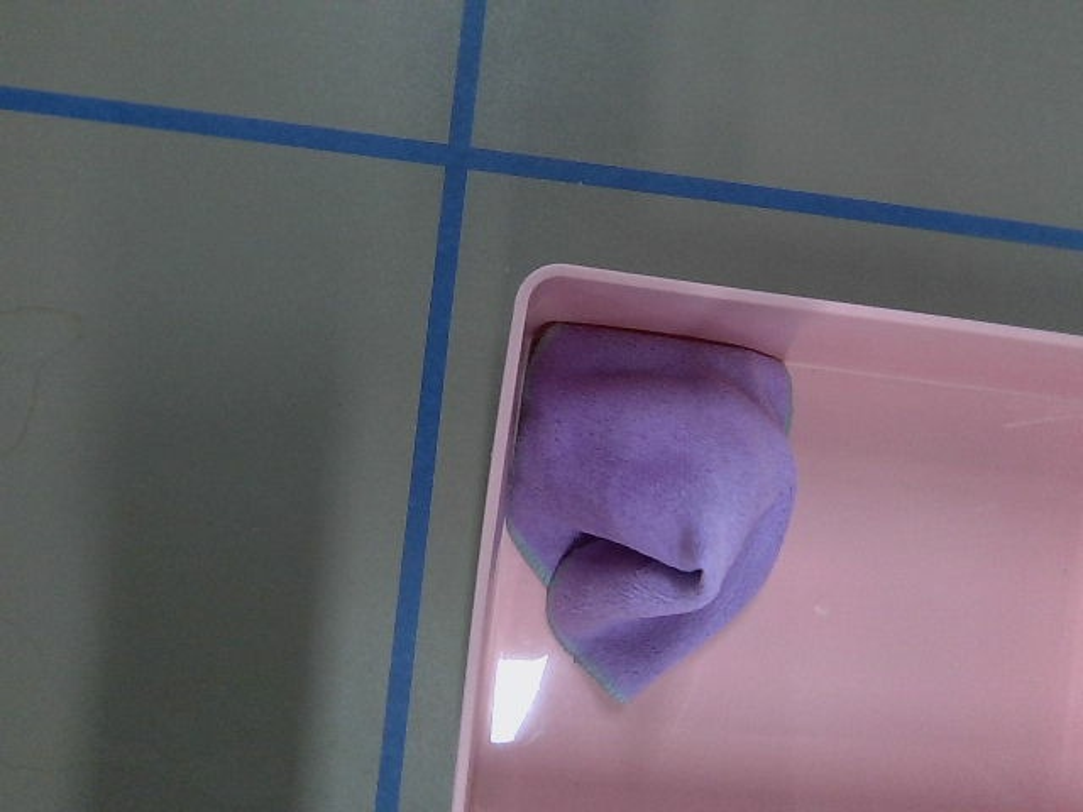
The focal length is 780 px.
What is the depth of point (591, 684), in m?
0.358
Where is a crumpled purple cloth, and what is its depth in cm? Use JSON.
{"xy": [652, 491], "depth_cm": 27.2}
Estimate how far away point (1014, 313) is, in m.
0.380
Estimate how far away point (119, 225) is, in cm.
34.3
